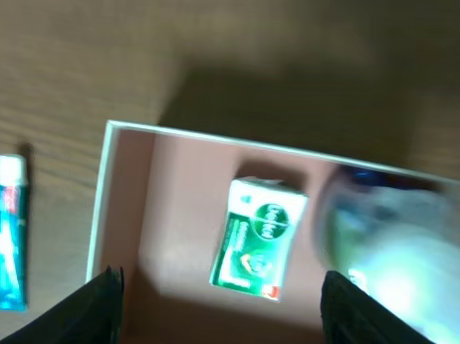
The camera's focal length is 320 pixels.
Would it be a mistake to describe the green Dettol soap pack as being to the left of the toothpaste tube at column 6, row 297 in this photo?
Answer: yes
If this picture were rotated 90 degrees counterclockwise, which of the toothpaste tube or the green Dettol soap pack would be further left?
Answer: the green Dettol soap pack
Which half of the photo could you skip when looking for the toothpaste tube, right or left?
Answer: right
